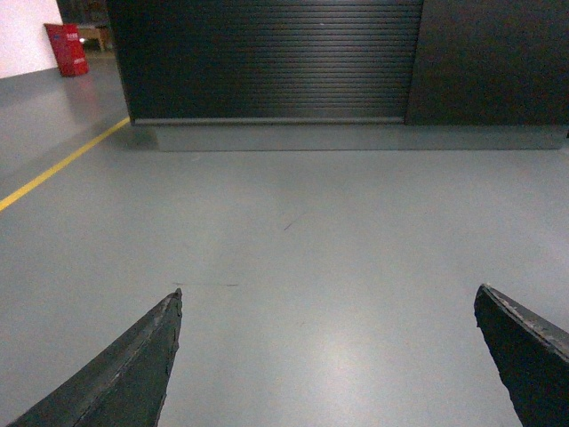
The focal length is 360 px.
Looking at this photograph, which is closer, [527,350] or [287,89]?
[527,350]

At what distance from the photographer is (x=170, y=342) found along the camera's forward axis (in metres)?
0.091

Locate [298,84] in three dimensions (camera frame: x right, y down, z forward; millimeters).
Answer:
(27, -605, 1577)

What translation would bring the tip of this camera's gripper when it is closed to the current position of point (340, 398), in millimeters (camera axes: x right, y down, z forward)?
(85, 320, 583)

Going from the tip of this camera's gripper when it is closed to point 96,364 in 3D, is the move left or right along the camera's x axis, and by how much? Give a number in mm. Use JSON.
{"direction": "left", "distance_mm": 48}

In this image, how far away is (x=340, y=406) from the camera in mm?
669

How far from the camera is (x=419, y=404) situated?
669mm

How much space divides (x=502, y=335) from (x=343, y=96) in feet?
5.352

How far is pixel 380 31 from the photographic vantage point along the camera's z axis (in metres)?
1.465

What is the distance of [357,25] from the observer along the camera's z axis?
4.775 ft

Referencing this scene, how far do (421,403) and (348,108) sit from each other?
1.280 m

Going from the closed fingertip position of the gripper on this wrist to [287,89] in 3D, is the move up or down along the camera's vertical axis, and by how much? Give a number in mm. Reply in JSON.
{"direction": "up", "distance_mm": 609}

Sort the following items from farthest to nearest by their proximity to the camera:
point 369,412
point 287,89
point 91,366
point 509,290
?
point 287,89 → point 509,290 → point 369,412 → point 91,366

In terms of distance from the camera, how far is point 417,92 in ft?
5.169

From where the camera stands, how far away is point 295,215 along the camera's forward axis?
127.1cm

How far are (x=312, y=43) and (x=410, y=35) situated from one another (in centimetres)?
40.4

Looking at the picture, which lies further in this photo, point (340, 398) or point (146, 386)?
point (340, 398)

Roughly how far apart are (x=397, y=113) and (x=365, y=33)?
0.372 m

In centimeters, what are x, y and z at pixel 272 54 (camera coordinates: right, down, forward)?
(-8.4, -70.9, 151.9)

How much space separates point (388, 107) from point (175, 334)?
5.511ft

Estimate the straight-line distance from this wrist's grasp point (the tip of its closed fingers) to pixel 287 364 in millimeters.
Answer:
705

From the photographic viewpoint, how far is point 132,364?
73mm

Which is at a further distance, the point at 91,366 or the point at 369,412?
the point at 369,412

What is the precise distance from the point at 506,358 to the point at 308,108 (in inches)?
64.49

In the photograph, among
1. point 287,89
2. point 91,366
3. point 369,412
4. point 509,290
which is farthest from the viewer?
point 287,89

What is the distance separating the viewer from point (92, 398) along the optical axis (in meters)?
0.064

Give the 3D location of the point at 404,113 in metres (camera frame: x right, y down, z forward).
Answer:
(0.512, -0.491, 1.630)
